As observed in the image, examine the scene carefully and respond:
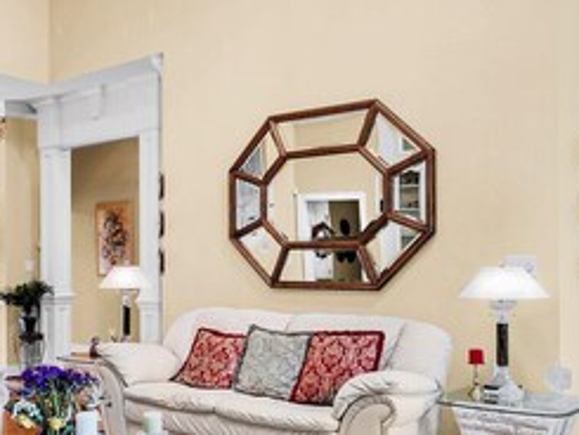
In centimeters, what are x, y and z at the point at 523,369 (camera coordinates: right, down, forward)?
(128, 87, 447)

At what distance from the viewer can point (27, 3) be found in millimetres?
6424

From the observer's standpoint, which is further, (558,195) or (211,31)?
(211,31)

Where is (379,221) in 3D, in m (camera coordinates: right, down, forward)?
(0.53, 0.03, 4.92)

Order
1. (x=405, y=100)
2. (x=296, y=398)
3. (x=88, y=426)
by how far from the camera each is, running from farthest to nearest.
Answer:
(x=405, y=100) → (x=296, y=398) → (x=88, y=426)

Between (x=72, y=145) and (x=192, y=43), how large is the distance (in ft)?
7.17

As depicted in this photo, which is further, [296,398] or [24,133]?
[24,133]

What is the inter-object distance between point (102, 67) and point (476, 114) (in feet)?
10.5

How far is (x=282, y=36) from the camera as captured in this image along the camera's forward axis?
5.32 meters

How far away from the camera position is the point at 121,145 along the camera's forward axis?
28.5ft

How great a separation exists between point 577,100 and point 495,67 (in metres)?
0.47

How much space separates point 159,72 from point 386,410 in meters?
3.50

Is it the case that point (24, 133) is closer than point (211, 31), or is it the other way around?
point (211, 31)

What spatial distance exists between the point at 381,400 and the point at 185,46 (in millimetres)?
3336

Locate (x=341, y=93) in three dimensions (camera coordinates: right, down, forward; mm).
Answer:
(303, -818, 5084)

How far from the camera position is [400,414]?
3.66m

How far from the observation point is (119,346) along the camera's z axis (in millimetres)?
4644

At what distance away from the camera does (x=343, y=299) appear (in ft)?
16.5

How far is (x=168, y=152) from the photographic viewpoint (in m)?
5.85

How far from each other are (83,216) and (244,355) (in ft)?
16.6

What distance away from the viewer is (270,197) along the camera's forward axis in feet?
17.5

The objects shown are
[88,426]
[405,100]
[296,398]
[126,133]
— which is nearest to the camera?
[88,426]

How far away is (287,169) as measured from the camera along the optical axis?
17.2 feet
